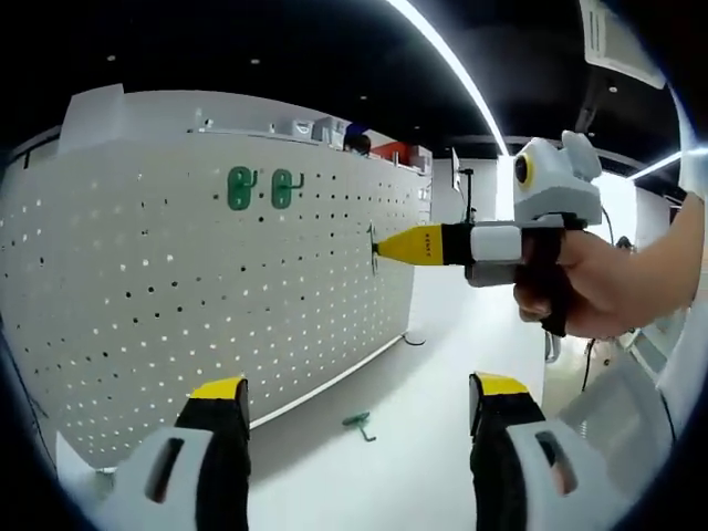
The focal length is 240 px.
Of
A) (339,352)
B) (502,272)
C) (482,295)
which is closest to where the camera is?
(502,272)

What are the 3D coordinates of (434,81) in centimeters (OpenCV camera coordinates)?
(102.7, -252.1, 223.4)

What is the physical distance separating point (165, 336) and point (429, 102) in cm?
398.8

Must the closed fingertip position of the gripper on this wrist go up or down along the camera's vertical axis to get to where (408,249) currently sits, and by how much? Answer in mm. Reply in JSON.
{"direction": "up", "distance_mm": 65}

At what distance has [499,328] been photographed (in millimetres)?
560

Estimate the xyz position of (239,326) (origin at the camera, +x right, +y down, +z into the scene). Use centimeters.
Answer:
(-13.2, 6.3, 23.5)

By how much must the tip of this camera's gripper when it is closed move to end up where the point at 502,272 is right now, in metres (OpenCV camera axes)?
(0.101, -0.049, 0.012)

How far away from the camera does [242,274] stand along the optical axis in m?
0.229

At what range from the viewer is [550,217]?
0.107m

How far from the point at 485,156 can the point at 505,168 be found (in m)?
0.562

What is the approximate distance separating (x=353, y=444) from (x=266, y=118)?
10.507ft

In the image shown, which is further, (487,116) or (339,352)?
(487,116)

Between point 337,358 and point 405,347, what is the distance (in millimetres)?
185

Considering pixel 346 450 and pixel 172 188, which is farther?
pixel 346 450

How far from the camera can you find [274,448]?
9.20 inches

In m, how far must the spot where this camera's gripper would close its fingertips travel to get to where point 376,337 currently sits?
0.346

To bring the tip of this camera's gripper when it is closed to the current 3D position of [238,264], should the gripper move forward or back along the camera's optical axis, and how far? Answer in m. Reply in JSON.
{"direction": "forward", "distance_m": 0.099}

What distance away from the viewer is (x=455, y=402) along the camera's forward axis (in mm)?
324

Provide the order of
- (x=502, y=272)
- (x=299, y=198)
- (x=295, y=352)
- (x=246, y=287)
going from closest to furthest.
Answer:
(x=502, y=272), (x=246, y=287), (x=299, y=198), (x=295, y=352)

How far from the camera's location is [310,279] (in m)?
0.301

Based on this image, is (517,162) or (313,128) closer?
(517,162)

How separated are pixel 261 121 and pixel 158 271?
3021 millimetres

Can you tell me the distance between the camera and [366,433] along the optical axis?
0.903ft

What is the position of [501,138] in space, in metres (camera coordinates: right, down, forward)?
(2.683, -2.445, 3.224)

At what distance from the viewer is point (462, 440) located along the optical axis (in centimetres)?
24.4

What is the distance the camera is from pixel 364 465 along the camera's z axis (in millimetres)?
221

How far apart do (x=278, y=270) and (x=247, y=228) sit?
0.207 ft
